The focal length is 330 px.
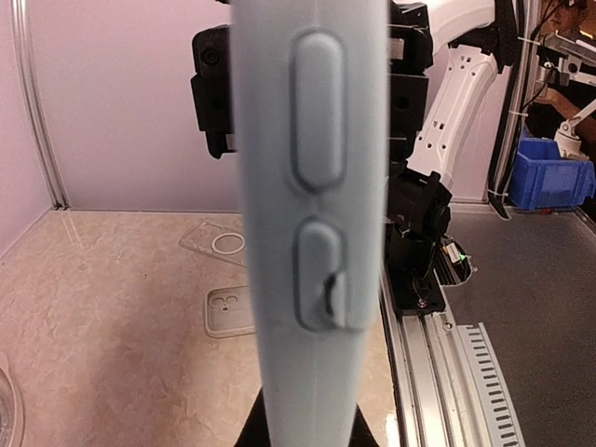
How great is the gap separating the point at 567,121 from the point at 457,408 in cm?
113.1

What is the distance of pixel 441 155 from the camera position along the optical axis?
0.363 metres

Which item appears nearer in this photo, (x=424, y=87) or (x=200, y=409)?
(x=424, y=87)

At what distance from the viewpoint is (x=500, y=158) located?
56.6 centimetres

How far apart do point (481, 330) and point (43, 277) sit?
67.1cm

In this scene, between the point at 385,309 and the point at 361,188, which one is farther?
the point at 385,309

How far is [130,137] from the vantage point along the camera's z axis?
1.980 feet

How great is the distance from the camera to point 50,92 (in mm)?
547

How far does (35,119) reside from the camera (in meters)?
0.559

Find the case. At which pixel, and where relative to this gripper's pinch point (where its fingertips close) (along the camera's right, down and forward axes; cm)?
[312,233], offset (0.0, -5.0, -5.5)

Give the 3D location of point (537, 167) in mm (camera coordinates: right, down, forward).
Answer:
(465, -111, 517)

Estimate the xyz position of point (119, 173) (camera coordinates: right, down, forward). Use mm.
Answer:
(-397, -112, 650)

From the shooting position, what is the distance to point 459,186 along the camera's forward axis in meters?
0.624

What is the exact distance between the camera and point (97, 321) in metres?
0.373

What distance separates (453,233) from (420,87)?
0.473m

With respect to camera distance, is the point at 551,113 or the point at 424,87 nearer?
the point at 424,87

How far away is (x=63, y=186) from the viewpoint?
2.224 ft

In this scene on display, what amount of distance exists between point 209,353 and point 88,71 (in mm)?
591
